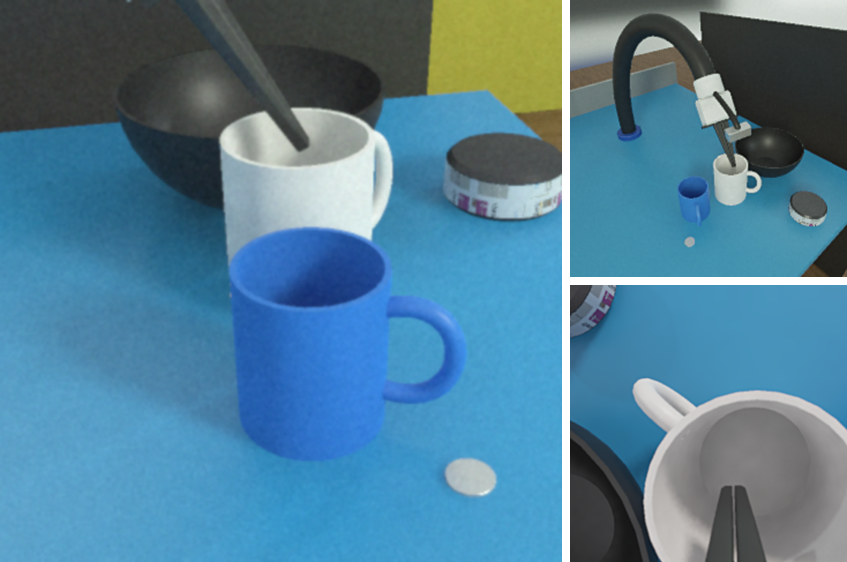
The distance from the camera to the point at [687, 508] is 15.2 centimeters.
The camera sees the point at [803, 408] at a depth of 9.9 centimeters.
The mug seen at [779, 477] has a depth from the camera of 19.9 centimeters.
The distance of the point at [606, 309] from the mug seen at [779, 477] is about 17.5 centimeters.
